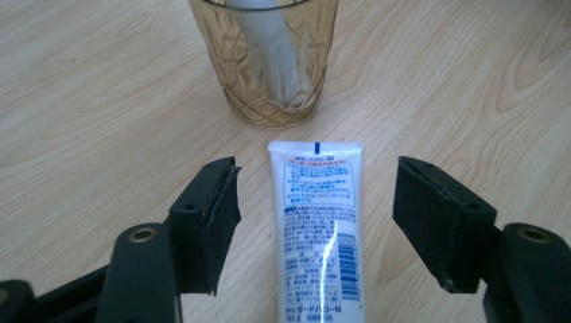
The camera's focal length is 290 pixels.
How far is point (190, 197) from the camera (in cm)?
7.5
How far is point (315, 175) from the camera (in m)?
0.179
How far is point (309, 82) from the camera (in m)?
0.176
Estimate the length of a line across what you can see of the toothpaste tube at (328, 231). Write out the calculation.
True size ≈ 4.5 cm
Endpoints: (276, 232), (360, 231)
Size in the image = √((360 − 276)² + (232 − 231)²) = 84 px
